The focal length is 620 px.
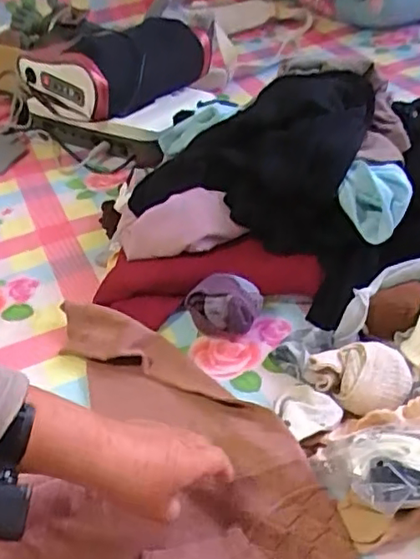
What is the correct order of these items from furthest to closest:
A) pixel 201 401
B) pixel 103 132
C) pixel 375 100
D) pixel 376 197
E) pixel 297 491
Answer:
pixel 103 132 > pixel 375 100 > pixel 376 197 > pixel 201 401 > pixel 297 491

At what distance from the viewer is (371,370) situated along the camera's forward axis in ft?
1.963

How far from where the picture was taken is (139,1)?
5.138 ft

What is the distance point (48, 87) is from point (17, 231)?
293mm

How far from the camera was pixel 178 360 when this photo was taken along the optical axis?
2.275 feet

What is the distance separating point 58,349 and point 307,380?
30.8 centimetres

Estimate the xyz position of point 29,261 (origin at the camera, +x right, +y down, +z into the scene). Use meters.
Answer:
(-0.260, -0.025, 0.899)

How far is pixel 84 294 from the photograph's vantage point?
84.9cm

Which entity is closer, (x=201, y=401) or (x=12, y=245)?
(x=201, y=401)

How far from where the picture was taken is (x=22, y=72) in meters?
1.146

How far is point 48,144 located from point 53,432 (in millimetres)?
867

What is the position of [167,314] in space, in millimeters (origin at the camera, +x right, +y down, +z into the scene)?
(-52, 43, 758)

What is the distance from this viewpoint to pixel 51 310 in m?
0.786

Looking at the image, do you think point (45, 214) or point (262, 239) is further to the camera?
point (45, 214)

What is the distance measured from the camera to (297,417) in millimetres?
584

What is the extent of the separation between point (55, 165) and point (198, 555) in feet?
2.765

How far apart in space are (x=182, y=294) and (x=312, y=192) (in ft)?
0.666

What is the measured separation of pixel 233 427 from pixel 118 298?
0.818 ft

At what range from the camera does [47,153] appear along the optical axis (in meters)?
1.180

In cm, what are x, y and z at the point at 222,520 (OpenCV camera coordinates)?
(1.1, 21.3, 53.7)

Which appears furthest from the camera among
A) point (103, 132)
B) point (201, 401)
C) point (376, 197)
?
point (103, 132)

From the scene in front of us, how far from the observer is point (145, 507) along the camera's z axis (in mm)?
451
